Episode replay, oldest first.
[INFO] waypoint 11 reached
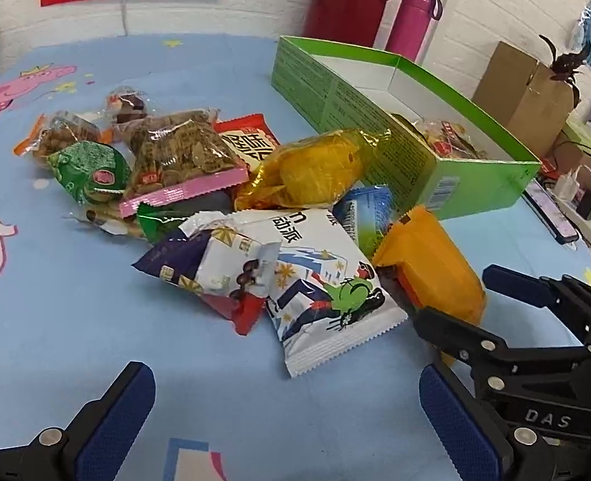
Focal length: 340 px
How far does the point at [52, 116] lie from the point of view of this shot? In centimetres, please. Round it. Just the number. 21
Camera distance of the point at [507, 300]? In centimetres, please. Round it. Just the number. 24
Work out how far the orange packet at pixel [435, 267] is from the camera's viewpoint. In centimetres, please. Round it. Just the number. 19
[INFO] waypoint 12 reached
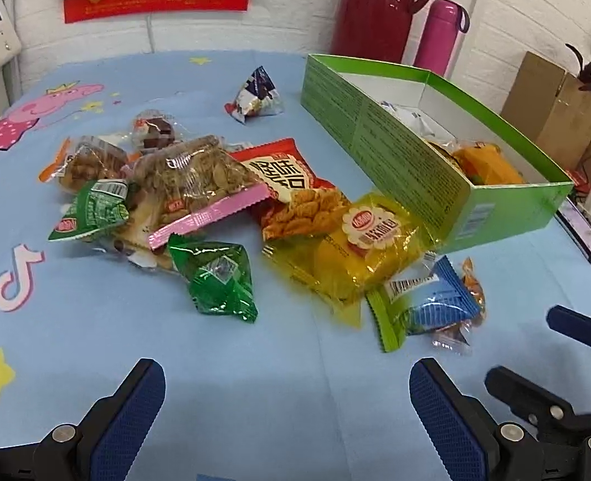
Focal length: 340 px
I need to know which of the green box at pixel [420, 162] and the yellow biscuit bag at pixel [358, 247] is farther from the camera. green box
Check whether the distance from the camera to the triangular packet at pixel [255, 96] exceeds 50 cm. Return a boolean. False
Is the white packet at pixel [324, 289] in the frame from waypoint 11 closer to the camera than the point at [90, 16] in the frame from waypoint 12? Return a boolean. True
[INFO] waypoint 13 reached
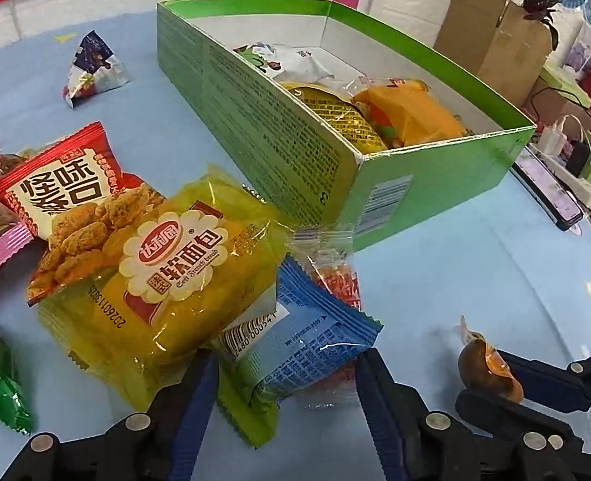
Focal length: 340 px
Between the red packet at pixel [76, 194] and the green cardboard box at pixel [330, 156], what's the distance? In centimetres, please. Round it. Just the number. 12
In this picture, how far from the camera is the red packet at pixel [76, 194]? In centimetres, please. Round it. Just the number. 14
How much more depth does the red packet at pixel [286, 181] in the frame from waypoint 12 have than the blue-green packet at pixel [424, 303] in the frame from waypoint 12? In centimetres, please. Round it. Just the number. 6
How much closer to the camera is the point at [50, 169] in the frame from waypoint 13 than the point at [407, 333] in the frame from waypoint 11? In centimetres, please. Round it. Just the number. 6
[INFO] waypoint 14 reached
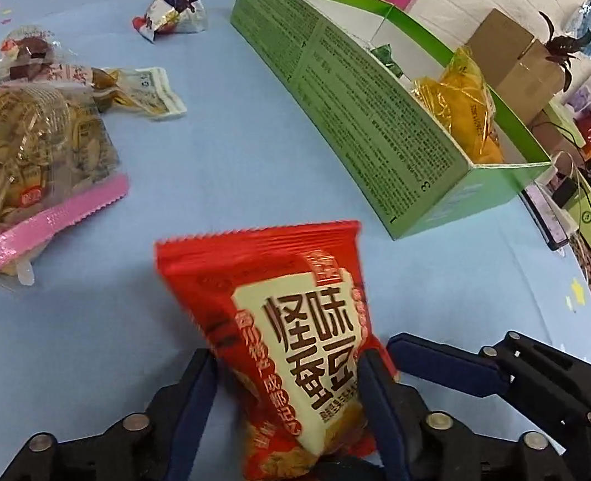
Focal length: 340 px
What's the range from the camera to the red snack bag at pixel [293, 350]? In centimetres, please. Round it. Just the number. 10
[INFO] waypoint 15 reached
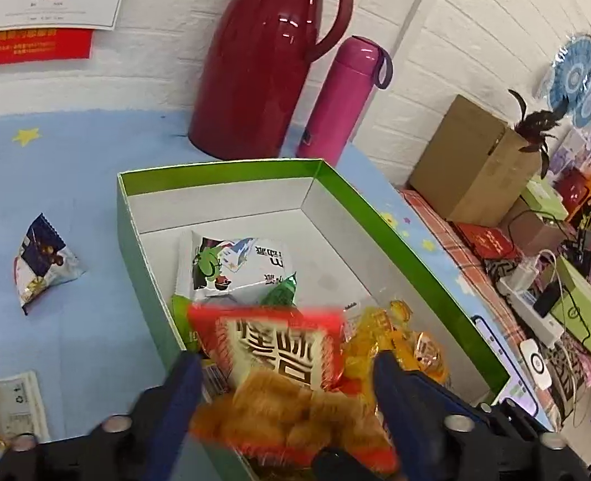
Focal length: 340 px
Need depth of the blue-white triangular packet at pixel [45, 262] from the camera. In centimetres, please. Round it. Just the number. 19
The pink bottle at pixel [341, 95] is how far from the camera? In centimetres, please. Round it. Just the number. 42
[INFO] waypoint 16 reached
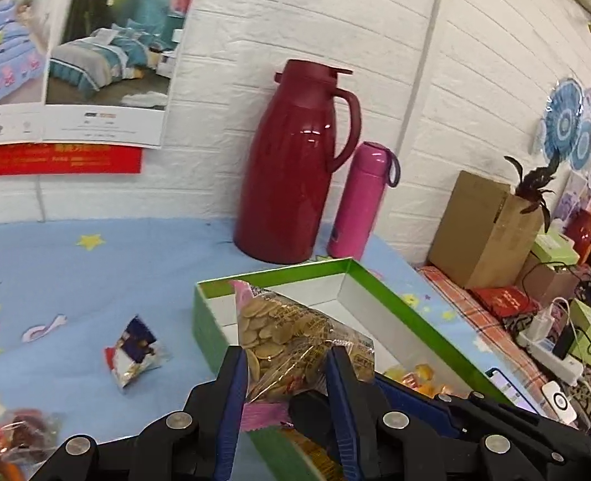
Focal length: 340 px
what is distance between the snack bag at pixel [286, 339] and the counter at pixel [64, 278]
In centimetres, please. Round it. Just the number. 38
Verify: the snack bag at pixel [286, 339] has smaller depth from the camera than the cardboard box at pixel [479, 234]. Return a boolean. True
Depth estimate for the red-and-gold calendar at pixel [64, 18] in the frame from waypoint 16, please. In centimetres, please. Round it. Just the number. 32
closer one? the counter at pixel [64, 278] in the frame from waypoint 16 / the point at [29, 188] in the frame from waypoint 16 counter at pixel [64, 278] in the frame from waypoint 16
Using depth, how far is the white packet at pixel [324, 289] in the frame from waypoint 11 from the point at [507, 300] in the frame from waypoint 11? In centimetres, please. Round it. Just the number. 18
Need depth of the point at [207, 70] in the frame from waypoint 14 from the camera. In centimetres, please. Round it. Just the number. 23
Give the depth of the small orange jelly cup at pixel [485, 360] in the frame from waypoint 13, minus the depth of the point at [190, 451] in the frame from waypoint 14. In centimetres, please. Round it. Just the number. 4
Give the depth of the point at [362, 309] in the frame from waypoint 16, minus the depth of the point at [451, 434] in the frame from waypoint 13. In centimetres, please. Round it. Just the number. 36
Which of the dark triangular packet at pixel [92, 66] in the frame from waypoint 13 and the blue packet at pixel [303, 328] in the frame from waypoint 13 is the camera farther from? dark triangular packet
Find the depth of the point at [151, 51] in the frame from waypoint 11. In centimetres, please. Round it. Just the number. 46
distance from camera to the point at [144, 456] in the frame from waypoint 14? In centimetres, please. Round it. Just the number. 6
